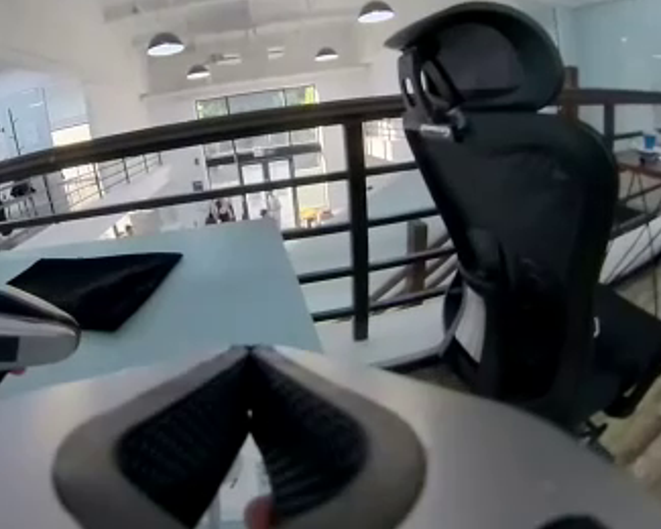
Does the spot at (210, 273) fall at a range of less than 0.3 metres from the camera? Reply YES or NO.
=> NO
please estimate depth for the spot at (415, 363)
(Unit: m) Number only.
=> 1.20
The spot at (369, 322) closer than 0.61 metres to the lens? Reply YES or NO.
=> NO
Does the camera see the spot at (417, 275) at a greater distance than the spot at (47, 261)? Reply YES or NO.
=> YES
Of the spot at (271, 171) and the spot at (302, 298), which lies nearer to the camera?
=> spot at (302, 298)
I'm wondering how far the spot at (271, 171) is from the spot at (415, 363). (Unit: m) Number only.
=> 5.79
